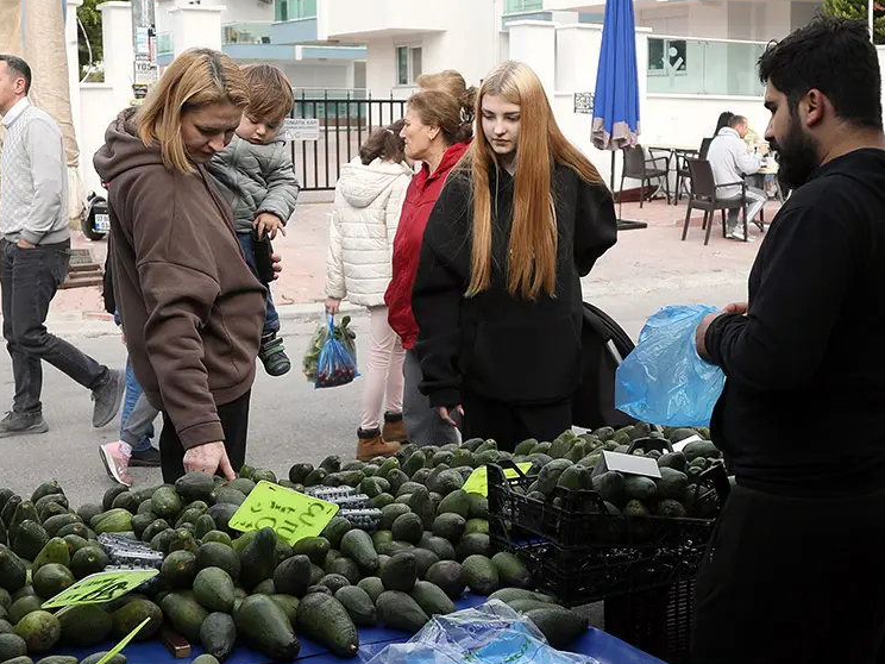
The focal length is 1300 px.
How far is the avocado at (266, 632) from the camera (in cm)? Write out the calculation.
Opposite edges: (239, 600), (296, 657)
Physical size ~ 17.8 cm
Size in pixels = sqrt((296 - 239)**2 + (657 - 600)**2) = 81 px
Depth = focal length * physical size / size in pixels = 1300 * 17.8 / 81 = 285.7 cm
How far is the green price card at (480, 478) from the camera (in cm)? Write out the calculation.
Opposite edges: (472, 494), (524, 462)
Physical size ~ 18.2 cm
Size in pixels = sqrt((524 - 472)**2 + (494 - 462)**2) = 61 px
Depth = focal length * physical size / size in pixels = 1300 * 18.2 / 61 = 387.9 cm
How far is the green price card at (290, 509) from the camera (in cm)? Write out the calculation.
Opposite edges: (228, 523), (338, 507)
Physical size ~ 29.1 cm
Size in pixels = sqrt((338 - 228)**2 + (523 - 507)**2) = 111 px
Depth = focal length * physical size / size in pixels = 1300 * 29.1 / 111 = 340.8 cm
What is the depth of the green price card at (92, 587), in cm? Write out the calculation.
Opposite edges: (41, 604), (155, 577)
Physical size ~ 26.3 cm
Size in pixels = sqrt((155 - 41)**2 + (604 - 577)**2) = 117 px
Depth = focal length * physical size / size in pixels = 1300 * 26.3 / 117 = 292.2 cm
